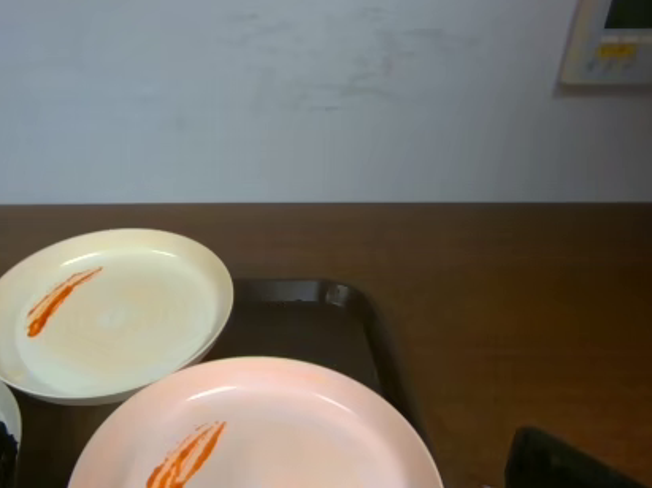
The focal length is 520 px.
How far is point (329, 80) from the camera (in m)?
0.560
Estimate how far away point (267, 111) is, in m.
0.576
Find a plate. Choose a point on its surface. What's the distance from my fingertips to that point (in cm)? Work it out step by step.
Where the fingertips would meet: pixel (256, 449), depth ≈ 9.5 cm
Plate: pixel (256, 453), depth ≈ 29.4 cm
Ahead = object depth - fingertip depth = 29.4 - 9.5 = 19.9 cm
Right of the fingertips ≈ 0.0 cm
Down from the fingertips ≈ 7.6 cm
Straight-line distance = √(ahead² + right² + down²) = √(19.9² + 0.0² + 7.6²) = 21.3 cm
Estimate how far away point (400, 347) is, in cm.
38.3
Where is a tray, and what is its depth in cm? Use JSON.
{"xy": [310, 320], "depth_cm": 41.6}
